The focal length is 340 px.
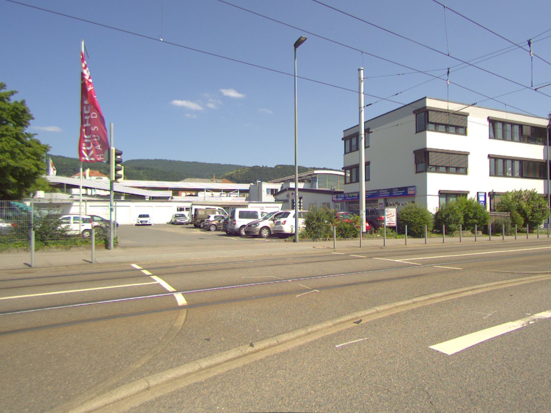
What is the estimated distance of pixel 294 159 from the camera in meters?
16.3

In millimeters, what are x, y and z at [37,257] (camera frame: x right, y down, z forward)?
(-6923, 1427, 10036)

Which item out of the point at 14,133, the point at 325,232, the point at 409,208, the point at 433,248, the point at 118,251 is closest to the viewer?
the point at 118,251

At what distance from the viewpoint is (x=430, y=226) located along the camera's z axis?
806 inches

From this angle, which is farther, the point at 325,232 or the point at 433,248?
the point at 325,232

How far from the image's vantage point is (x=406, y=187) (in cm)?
3048

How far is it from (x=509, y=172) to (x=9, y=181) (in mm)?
43118

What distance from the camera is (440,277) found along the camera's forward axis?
7.45 metres

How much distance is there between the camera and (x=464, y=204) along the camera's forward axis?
83.9 ft

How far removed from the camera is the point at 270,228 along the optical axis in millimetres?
19460

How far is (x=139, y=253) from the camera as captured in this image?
37.1ft

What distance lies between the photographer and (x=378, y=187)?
3420 cm

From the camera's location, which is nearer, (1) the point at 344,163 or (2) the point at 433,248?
(2) the point at 433,248

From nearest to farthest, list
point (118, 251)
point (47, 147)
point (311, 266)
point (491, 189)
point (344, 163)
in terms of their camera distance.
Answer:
point (311, 266) < point (118, 251) < point (47, 147) < point (491, 189) < point (344, 163)

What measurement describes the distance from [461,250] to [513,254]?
5.50ft

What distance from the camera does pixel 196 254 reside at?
11.4 m

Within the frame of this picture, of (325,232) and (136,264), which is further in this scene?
(325,232)

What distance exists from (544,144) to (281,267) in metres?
32.1

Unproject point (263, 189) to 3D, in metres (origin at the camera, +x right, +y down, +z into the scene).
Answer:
(-2.67, -3.56, 75.92)

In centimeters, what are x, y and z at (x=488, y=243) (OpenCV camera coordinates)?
(1021, 171, 1595)

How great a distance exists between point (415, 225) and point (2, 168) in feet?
89.2

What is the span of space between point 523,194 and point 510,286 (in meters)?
27.7

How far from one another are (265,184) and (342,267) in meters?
67.8
